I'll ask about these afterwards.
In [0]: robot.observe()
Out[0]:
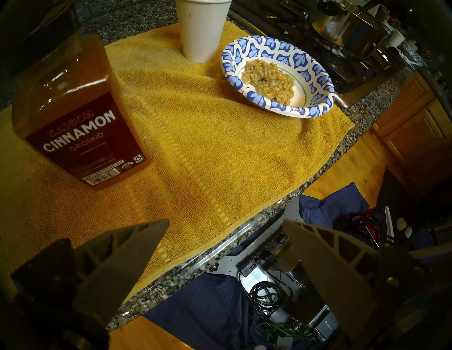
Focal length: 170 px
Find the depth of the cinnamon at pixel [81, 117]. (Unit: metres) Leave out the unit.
0.093
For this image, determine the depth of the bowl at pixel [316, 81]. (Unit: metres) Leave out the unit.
0.265
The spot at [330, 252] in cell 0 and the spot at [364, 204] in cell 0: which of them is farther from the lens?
spot at [364, 204] in cell 0
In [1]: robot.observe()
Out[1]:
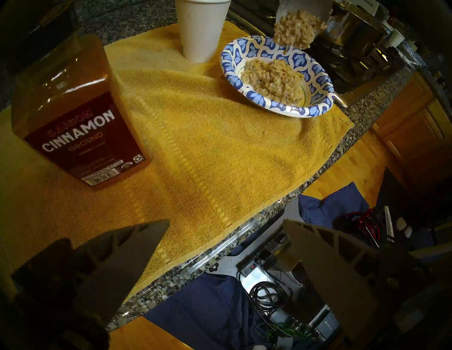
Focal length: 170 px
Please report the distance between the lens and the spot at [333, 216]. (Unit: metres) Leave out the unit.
1.142
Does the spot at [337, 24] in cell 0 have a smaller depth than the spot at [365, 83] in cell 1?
Yes.
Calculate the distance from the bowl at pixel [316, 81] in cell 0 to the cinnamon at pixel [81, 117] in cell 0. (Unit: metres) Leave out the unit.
0.320
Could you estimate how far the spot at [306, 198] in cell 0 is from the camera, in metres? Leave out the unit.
1.147
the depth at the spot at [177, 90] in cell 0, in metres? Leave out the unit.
0.233
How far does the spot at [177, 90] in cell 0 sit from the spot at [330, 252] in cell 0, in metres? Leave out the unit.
0.252
